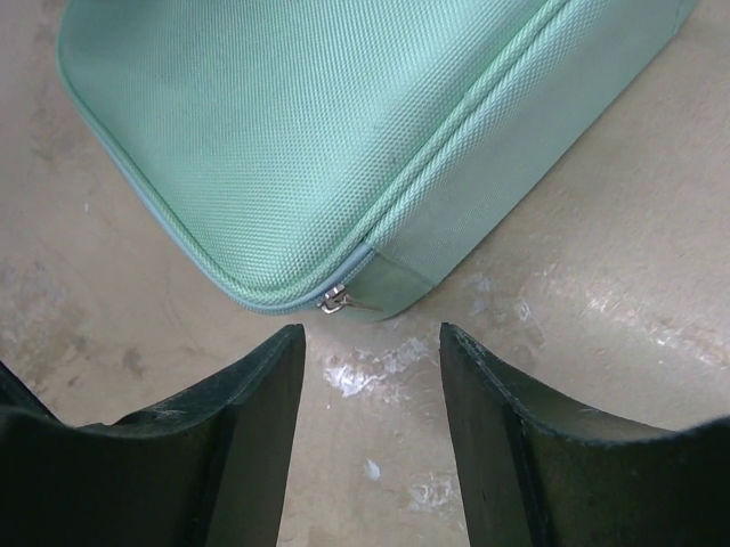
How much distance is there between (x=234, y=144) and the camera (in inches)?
6.75

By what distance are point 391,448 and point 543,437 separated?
7.08 inches

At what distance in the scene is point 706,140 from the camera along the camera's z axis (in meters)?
0.194

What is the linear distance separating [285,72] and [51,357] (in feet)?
0.983

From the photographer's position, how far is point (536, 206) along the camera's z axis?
0.217 m

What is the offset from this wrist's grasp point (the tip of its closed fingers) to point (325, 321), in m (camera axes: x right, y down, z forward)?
(-0.026, 0.005, 0.101)

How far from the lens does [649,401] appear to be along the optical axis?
0.187 meters

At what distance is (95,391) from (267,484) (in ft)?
0.895

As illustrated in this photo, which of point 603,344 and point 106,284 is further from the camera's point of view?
point 106,284

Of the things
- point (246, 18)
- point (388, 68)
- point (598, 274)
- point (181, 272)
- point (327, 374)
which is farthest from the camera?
point (181, 272)

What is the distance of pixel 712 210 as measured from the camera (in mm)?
189

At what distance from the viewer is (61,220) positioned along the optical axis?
353mm

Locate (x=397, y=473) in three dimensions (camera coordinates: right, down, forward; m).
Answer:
(0.012, 0.096, 0.223)

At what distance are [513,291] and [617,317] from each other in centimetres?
4.6

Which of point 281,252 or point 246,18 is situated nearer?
point 281,252

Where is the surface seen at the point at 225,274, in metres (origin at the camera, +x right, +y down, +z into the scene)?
(-0.053, -0.002, 0.161)

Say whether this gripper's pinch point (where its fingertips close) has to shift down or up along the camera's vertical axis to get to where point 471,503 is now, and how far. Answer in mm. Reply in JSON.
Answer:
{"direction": "down", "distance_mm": 33}

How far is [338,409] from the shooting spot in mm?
240

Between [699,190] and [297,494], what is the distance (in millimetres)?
244

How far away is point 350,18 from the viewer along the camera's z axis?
0.158 m

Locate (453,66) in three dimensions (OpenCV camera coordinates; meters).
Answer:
(0.025, -0.067, 0.139)

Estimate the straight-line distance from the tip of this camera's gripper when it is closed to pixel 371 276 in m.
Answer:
0.024

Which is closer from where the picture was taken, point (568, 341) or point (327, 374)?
point (568, 341)

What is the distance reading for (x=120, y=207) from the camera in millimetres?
330

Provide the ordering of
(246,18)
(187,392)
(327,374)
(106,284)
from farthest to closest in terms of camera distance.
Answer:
(106,284) → (327,374) → (246,18) → (187,392)

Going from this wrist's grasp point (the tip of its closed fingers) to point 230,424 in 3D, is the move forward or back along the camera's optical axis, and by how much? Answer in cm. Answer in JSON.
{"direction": "back", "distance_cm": 7.4}

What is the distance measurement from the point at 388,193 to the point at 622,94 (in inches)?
5.69
